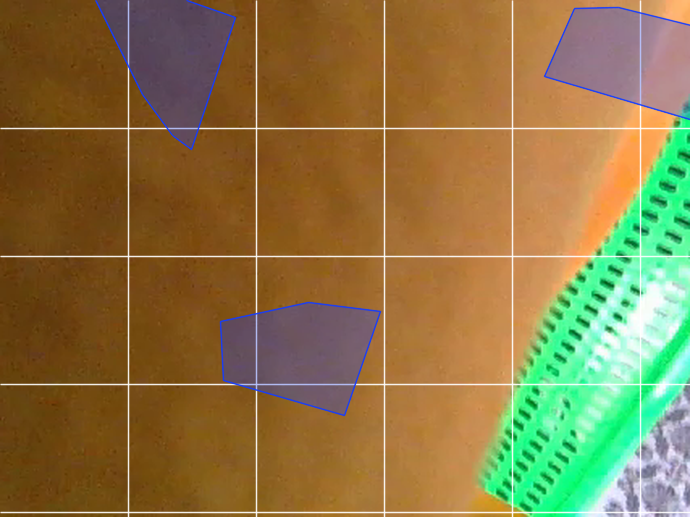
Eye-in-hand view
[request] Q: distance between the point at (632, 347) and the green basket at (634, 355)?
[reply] about 3 mm
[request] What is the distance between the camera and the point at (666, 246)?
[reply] about 281 mm
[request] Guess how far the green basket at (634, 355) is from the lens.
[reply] about 291 mm
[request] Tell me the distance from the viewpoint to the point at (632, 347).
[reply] about 292 mm
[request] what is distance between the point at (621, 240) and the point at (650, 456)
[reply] about 404 mm
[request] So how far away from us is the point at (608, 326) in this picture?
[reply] about 297 mm
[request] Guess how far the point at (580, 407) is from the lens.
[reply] about 309 mm
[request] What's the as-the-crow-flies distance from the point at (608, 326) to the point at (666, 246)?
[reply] about 43 mm
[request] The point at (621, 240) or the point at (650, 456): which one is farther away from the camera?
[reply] the point at (650, 456)
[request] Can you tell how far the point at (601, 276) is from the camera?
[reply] about 297 mm
